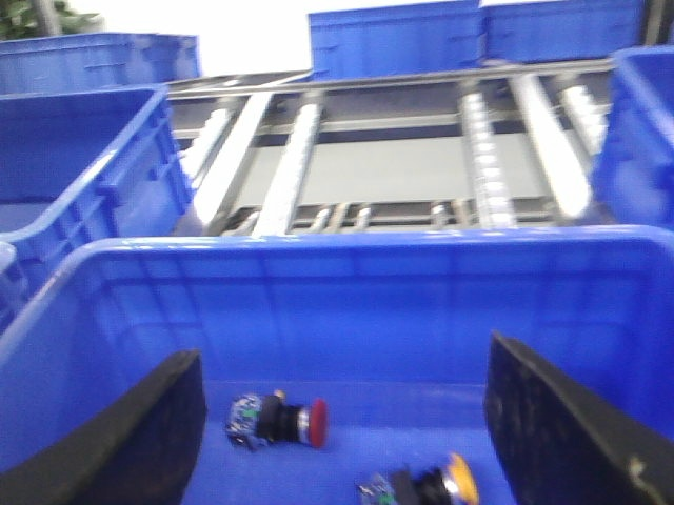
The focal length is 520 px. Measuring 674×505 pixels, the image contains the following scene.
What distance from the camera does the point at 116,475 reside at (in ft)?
0.247

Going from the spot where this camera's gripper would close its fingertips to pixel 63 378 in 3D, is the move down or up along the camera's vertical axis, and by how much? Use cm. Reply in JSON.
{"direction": "down", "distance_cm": 6.4}

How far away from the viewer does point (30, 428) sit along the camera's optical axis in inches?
13.03

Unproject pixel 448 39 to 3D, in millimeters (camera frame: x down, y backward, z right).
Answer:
(-494, -1282, 280)

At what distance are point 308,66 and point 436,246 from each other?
1165 mm

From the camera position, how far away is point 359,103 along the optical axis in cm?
100.9

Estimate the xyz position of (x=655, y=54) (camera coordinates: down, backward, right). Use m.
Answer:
(-0.207, -0.579, 0.356)

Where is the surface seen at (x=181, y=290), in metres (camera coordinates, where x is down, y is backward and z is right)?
(0.040, -0.409, -0.120)

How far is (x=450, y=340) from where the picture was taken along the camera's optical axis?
1.363ft

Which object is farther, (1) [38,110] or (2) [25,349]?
(1) [38,110]

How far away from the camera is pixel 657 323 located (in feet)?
1.142

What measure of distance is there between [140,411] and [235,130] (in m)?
0.856

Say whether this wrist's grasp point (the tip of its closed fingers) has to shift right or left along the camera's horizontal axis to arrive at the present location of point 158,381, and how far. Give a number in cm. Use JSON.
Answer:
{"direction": "left", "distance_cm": 3.5}

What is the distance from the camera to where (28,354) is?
33.3 centimetres

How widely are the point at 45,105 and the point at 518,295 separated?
25.12 inches

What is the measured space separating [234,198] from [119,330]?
1.231ft

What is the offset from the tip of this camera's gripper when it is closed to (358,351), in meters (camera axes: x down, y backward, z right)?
(0.062, -0.319, 0.018)

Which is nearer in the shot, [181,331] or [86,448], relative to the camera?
[86,448]

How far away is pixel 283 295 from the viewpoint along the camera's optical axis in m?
0.402

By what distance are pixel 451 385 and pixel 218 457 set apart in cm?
20.3

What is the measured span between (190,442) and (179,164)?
0.632 meters

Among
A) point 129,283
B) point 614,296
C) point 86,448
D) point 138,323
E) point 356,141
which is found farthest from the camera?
point 356,141

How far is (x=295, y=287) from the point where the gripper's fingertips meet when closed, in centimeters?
28.2

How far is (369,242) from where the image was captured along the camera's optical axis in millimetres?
367

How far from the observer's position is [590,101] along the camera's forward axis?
0.910m

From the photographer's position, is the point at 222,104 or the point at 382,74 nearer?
the point at 222,104

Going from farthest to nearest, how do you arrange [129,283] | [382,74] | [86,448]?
1. [382,74]
2. [129,283]
3. [86,448]
